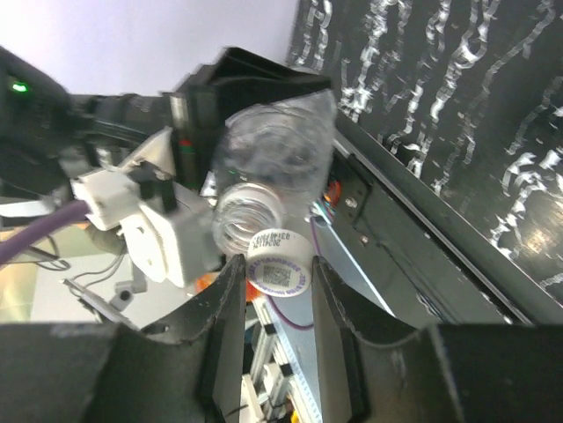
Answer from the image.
Can you tell how far point (127, 239) is from the camera, in centimeters? Digits only. 16.6
Let me know the depth of point (129, 40). Give it in centimeters. Digits only. 59.8
Quick check: how far is point (409, 117) from point (463, 51), in centimeters? Digits only. 8.6
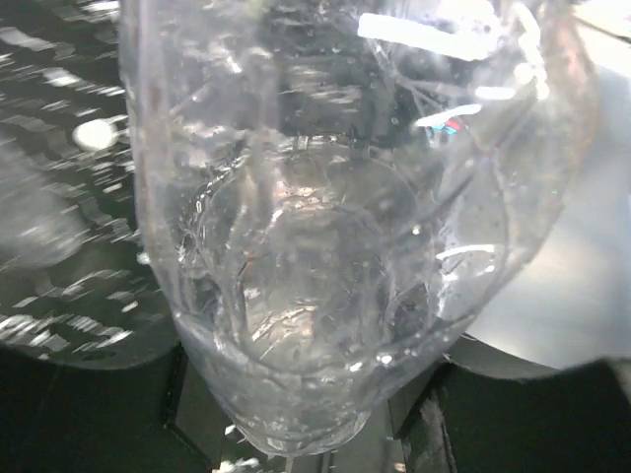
Can you tell how far point (3, 188) is from the camera, in centimeters? Digits only. 33.2
Let me know the depth of point (124, 327). Give it in centimeters. Digits only. 38.9
Quick check: how far is point (130, 209) from point (601, 201), in centimeters? Digits only. 58.8
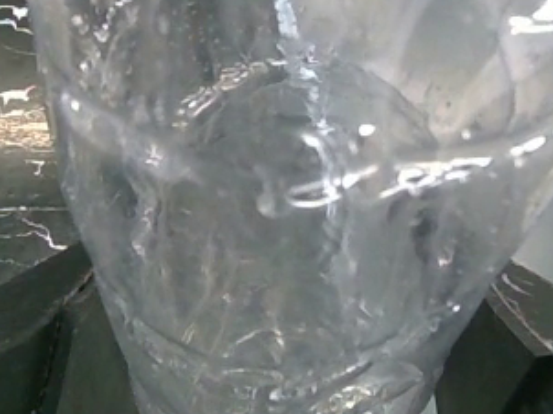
Can you tell how far point (367, 294) is from the camera, in centimeters? Digits only. 8.2
Let me know the depth of point (4, 325). Give it in centimeters. Digits only. 7.9
Quick check: how far is point (317, 361) from point (206, 332), in centimeters? Digits only. 1.4
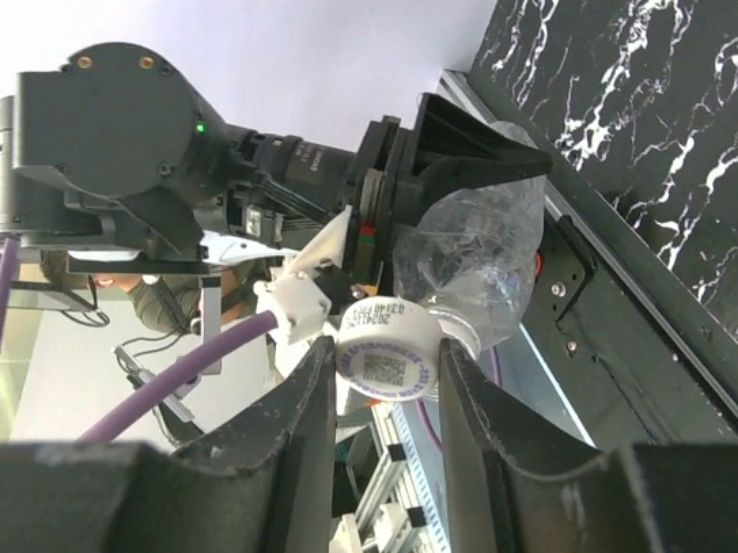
Can you tell how far point (371, 284) is from the camera, in centimeters? Digits only. 24.7
Let me know the depth of point (498, 146). Give it in centimeters. Digits only. 28.2
Quick check: how far is point (498, 146) from point (120, 27), in centimeters? Digits only. 53.3
